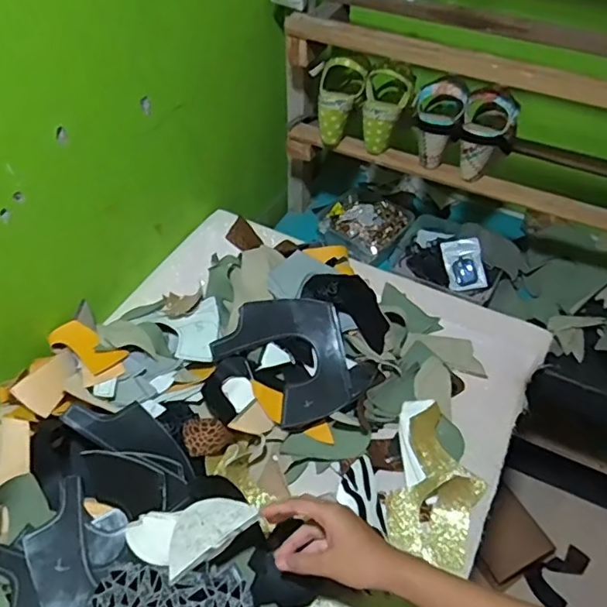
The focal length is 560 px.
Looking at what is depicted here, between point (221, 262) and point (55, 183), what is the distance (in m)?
0.27

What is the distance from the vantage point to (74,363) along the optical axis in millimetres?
736

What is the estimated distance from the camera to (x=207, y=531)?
580 mm

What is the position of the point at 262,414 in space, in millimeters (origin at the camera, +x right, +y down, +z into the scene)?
(-52, 142, 710)

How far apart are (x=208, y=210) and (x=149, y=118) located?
0.823 ft

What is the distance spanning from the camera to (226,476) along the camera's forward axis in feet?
2.17

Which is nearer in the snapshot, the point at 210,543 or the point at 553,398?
the point at 210,543

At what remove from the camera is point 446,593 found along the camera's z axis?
46.3cm

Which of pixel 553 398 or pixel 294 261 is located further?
pixel 553 398

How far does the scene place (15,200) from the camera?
62.2 centimetres

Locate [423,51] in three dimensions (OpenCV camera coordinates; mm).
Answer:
(182, -383, 843)

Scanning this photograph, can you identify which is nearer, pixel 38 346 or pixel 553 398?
pixel 38 346

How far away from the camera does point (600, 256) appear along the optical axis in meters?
1.08

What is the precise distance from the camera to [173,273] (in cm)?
98.8

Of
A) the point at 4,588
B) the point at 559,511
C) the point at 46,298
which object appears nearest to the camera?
the point at 4,588

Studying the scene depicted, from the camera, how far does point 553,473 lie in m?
1.51

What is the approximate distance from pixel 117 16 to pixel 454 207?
87.8cm

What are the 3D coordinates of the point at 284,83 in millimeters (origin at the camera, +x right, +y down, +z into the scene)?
(-36, -414, 1043)

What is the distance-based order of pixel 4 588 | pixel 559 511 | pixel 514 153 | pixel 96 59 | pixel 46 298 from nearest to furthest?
pixel 4 588 < pixel 96 59 < pixel 46 298 < pixel 514 153 < pixel 559 511

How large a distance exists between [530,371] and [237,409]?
1.451ft

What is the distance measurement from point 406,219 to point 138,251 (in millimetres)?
550

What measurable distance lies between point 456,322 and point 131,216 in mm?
522

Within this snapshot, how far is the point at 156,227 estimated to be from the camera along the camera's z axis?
0.91m
